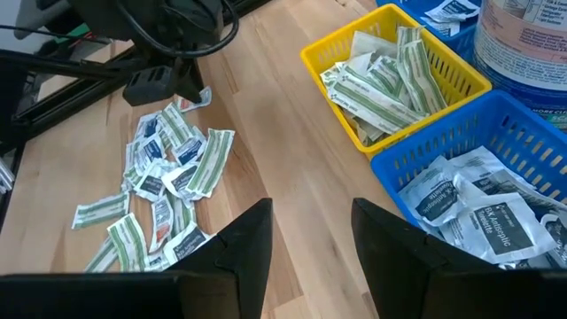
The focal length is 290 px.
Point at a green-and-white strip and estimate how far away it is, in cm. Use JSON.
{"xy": [205, 178], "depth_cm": 33.7}
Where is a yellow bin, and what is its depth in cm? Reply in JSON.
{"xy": [463, 84], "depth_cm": 24.2}
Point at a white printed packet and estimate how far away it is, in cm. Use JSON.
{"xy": [434, 195], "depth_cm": 22.7}
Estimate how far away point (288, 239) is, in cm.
27.2
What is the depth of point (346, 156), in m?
0.296
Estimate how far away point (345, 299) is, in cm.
23.2
